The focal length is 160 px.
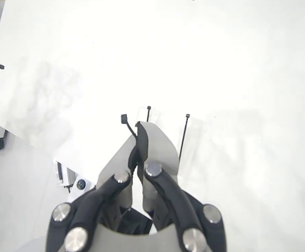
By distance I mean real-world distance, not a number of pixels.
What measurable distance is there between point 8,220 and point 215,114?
2.219 metres

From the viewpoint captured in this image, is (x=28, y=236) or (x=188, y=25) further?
(x=28, y=236)

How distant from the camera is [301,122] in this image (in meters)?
0.208

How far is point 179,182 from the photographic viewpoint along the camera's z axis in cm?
24.4

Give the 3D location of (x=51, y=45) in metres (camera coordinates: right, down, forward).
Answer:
(-0.243, -0.193, 0.364)

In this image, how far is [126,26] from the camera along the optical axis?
0.986ft

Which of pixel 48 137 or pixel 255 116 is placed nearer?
pixel 255 116

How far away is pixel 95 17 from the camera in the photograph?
0.326 metres

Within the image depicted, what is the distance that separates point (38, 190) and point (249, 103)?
1.694m

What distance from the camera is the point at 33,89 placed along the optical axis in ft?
1.233

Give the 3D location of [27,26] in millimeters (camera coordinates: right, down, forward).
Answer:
(-328, -260, 396)

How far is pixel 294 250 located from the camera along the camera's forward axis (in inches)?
7.61

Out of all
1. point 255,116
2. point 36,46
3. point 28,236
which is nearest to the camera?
point 255,116

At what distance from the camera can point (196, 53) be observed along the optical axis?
0.256 meters

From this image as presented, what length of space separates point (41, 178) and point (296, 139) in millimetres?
1657

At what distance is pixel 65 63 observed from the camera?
1.136 feet

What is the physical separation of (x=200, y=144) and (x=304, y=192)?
0.133 metres
